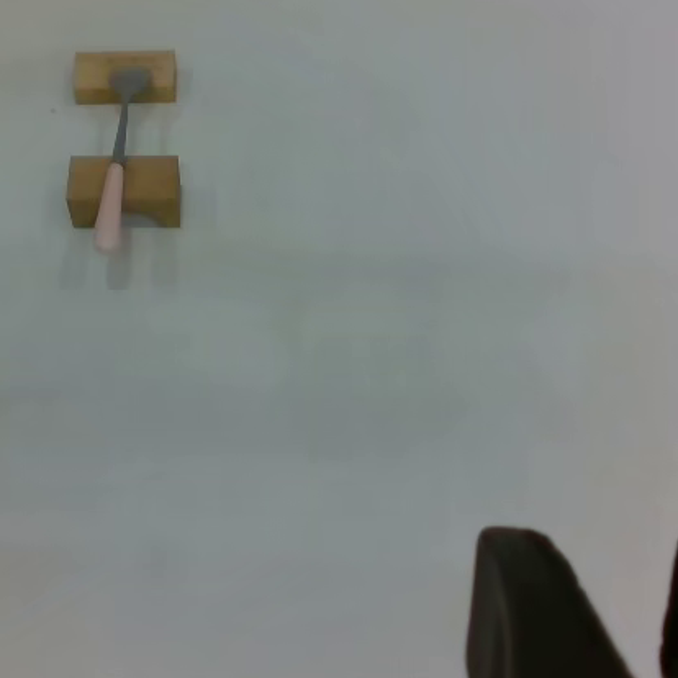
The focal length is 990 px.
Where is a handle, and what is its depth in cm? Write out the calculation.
Location: (108, 218)
Endpoints: (107, 251), (111, 163)
Size in pixels = sqrt((111 - 107)**2 + (251 - 163)**2) = 88 px
True size ~ 4.9 cm
Depth = focal length * true size / size in pixels = 990 * 4.9 / 88 = 55.1 cm
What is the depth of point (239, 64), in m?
0.609
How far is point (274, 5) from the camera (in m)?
0.631
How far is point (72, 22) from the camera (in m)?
0.629
